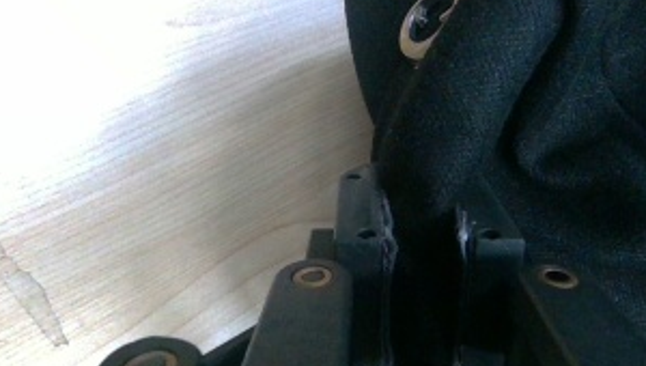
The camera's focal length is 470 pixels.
Prompt: What depth does the camera see point (405,293) at in m? A rough figure will do. Digits only.
Response: 0.09

Prompt: How far into the scene is the black hat fabric at (599,125), counting from the camera in m? A rough figure will do. Digits only.
Response: 0.12

Prompt: What is the depth value of point (569,311) in m? A rough figure will do. Digits only.
Response: 0.06

Prompt: how far away is point (231,237) from the camera in this shot
(in m) A rough figure will do. Digits only.
Response: 0.21

Prompt: Compare the depth of point (625,110) and point (481,61). Which is farther?
Response: point (625,110)

Prompt: Can you tell how far point (102,110) is from the camera in m? A rough figure will do. Digits only.
Response: 0.19

Prompt: Find the distance between point (324,220) and the camera. (in m) A rough figure will do. Digits only.
Response: 0.22

Prompt: How far is the black hat fabric at (599,125) from point (231,237) in m? A rough figure will do. Digits only.
Response: 0.15

